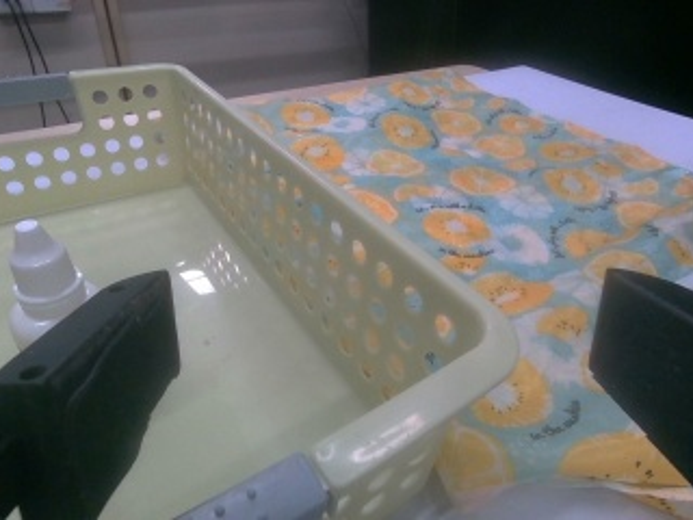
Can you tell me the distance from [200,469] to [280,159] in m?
0.129

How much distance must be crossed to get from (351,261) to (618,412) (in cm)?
11.5

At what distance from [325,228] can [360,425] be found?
101 millimetres

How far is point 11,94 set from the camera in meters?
0.261

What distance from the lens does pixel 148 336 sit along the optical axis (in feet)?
0.276

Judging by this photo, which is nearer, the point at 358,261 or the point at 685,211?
the point at 358,261

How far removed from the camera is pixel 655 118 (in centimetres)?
51.4

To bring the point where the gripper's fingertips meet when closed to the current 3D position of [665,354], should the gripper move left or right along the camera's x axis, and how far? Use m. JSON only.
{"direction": "right", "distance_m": 0.043}

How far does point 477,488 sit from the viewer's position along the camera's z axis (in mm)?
160

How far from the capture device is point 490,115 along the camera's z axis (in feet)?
1.558

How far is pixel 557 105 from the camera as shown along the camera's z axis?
1.723 feet

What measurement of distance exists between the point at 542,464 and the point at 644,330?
0.098m

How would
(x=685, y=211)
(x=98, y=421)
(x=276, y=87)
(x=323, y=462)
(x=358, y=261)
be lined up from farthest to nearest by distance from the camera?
(x=276, y=87) → (x=685, y=211) → (x=358, y=261) → (x=323, y=462) → (x=98, y=421)

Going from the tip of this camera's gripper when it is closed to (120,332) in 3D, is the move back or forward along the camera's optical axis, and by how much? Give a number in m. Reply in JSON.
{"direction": "back", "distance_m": 0.038}

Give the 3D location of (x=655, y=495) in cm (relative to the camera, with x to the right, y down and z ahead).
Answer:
(10.6, 8.1, 16.2)

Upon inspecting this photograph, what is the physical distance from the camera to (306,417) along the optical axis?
0.628ft

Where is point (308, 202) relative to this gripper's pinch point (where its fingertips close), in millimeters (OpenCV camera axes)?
(-23, -31, 80)

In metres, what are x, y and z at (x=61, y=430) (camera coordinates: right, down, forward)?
(-0.037, 0.022, 0.060)

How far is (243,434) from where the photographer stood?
0.605 feet

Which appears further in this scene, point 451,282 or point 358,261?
point 358,261

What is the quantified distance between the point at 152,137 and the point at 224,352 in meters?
0.172

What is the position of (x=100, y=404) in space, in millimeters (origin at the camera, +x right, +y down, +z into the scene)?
(-36, 21, 69)

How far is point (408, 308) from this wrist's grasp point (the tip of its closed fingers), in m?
0.043

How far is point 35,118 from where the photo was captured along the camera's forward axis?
127.6cm

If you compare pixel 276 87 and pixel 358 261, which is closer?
pixel 358 261

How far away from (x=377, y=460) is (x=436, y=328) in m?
0.059

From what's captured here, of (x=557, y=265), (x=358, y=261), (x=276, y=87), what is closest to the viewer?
(x=358, y=261)
